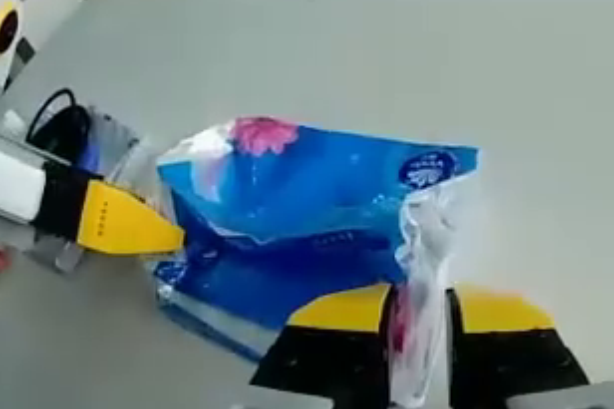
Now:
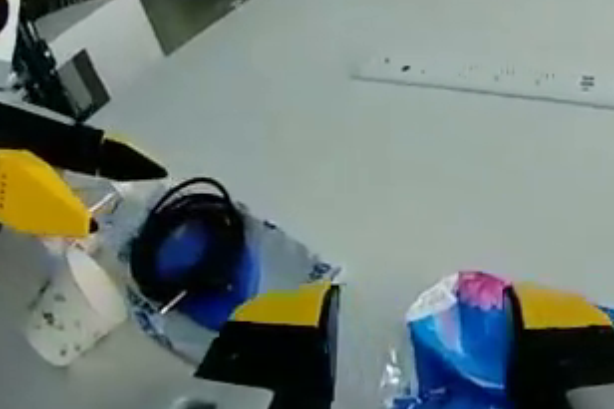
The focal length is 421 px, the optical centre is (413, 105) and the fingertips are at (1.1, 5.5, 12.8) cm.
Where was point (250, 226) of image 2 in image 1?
[93, 125]
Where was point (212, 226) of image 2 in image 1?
[72, 139]
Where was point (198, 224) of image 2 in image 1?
[61, 140]
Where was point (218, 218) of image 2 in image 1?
[76, 128]
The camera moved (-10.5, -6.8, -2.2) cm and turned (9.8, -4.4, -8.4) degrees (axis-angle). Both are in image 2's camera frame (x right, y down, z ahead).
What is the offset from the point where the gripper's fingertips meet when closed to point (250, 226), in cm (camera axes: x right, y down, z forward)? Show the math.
Match in image 1: (93, 125)
Lens distortion: too large to triangulate
Depth ≈ 29.9 cm
Right of the camera ≈ -12.6 cm
Down from the camera ≈ 9.4 cm
Offset = (right, down, depth) - fingertips = (-12.6, 9.4, 29.9) - (1.1, 5.5, 12.8) = (-13.7, 3.9, 17.1) cm
Between the fingers? no
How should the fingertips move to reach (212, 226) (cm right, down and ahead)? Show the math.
Match in image 1: (72, 139)
Lens distortion: too large to triangulate
Depth ≈ 29.5 cm
Right of the camera ≈ -15.9 cm
Down from the camera ≈ 9.5 cm
Offset = (right, down, depth) - fingertips = (-15.9, 9.5, 29.5) - (1.1, 5.5, 12.8) = (-17.0, 4.0, 16.7) cm
Between the fingers? no
